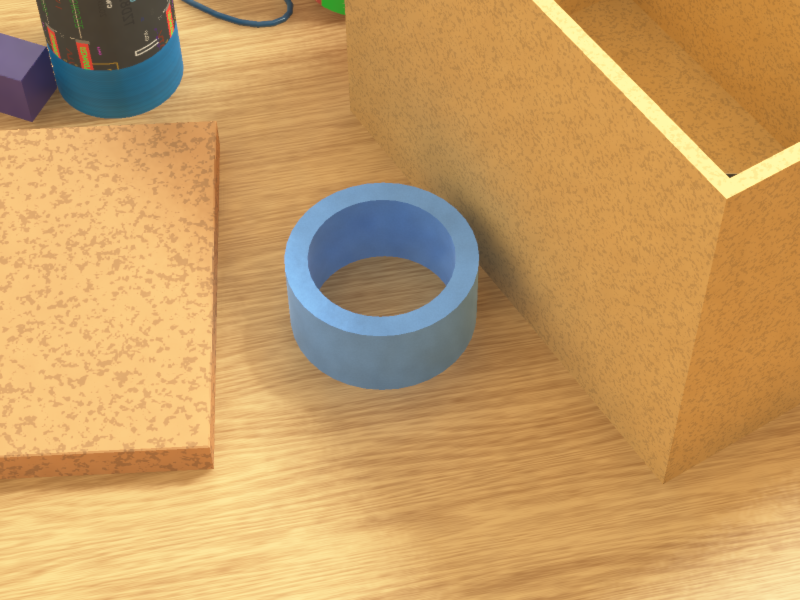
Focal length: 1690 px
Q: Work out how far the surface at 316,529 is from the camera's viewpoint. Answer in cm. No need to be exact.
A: Looks like 83 centimetres.
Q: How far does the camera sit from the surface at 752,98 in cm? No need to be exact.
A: About 97 centimetres.
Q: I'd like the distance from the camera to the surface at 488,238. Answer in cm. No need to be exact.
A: 90 centimetres from the camera.
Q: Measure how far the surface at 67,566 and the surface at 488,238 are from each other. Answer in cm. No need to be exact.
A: Around 27 centimetres, point to point.
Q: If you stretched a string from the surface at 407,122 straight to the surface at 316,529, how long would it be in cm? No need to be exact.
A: ~23 centimetres
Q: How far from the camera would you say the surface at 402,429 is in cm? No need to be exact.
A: Looks like 86 centimetres.
